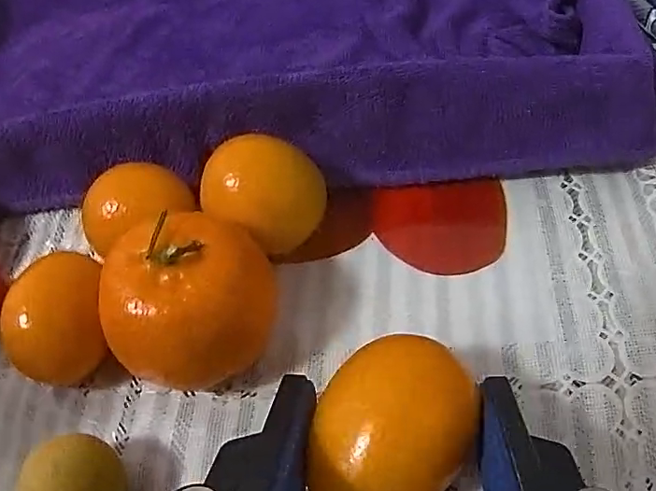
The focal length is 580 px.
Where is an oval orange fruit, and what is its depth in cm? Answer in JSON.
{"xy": [392, 446], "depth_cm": 9.7}
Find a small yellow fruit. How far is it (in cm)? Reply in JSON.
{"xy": [71, 469], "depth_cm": 10.2}
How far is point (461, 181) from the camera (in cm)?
17.6
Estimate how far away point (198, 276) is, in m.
0.116
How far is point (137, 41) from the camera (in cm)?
24.4
